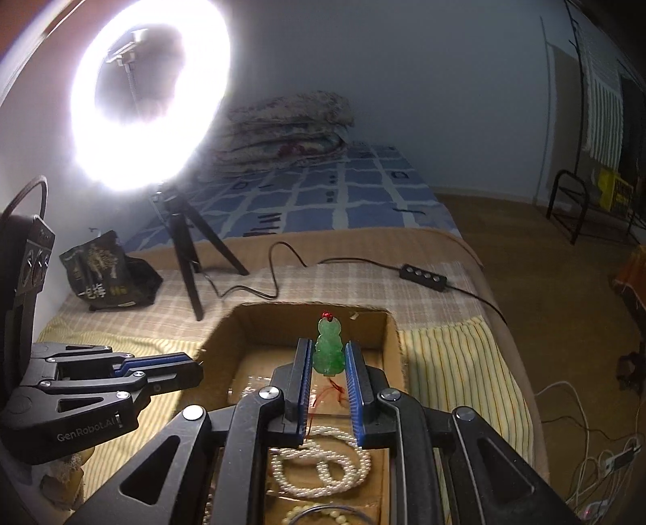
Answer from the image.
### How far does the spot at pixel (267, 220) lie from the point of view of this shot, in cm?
58.3

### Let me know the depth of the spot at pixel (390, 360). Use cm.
21.0

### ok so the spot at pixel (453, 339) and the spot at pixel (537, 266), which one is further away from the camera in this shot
spot at pixel (537, 266)

